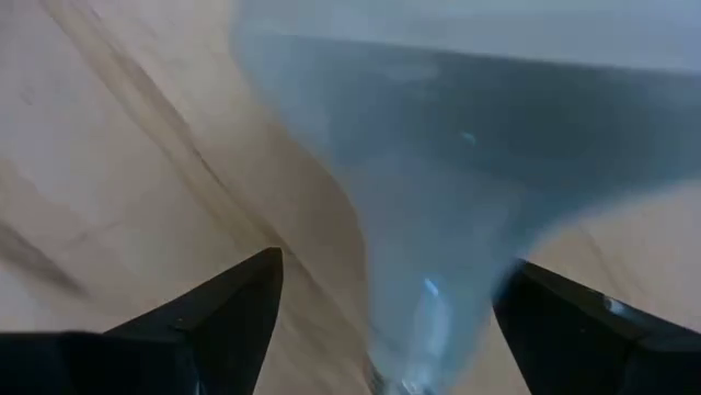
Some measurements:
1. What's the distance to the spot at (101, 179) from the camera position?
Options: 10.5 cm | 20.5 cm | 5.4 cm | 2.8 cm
10.5 cm
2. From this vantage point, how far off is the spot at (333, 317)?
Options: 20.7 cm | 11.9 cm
11.9 cm
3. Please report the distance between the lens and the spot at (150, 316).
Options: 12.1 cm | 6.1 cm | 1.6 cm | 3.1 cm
6.1 cm
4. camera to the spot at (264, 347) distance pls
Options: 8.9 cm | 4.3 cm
8.9 cm
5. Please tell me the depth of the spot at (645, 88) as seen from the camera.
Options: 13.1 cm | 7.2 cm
13.1 cm
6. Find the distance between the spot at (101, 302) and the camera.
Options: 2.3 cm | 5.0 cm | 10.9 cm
10.9 cm
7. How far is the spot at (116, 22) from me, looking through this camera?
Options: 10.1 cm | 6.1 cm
10.1 cm
